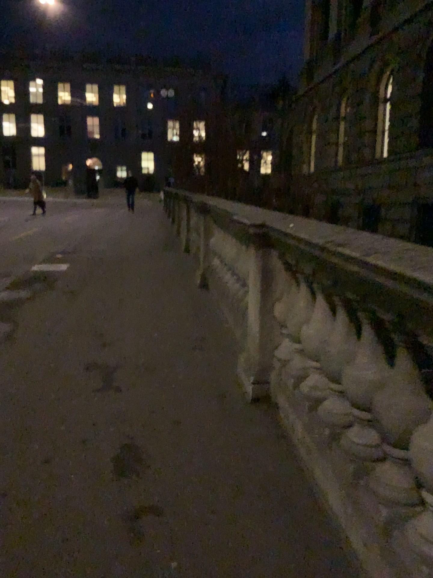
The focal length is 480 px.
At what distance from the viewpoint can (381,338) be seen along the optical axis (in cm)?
163

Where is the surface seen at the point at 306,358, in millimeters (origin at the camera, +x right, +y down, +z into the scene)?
(465, 389, 2469)

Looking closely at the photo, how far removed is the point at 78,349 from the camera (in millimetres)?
3691

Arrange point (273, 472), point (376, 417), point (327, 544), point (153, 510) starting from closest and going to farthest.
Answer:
point (376, 417) < point (327, 544) < point (153, 510) < point (273, 472)

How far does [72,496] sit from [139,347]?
1785 millimetres

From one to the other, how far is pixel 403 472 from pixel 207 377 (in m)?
1.79

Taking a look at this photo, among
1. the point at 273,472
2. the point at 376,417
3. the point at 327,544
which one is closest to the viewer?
the point at 376,417

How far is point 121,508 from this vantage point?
1.92 m

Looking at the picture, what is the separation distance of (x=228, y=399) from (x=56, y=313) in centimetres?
242

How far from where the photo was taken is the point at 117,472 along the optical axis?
216cm

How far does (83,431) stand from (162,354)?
1.16 m

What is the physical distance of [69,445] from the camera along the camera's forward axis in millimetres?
2385

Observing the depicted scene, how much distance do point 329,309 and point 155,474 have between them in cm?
107

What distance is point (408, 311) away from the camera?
133 centimetres

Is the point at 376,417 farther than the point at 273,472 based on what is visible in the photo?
No

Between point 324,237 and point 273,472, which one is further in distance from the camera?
point 273,472

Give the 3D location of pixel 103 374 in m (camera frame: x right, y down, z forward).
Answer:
(-0.75, 0.61, 3.23)

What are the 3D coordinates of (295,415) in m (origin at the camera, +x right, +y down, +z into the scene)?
(0.39, 0.65, 2.36)

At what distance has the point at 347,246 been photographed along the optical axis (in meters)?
1.64

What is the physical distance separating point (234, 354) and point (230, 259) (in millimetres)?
1423

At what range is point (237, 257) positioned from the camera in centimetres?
469

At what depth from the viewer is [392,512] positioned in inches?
59.3

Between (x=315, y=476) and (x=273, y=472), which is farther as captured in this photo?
(x=273, y=472)
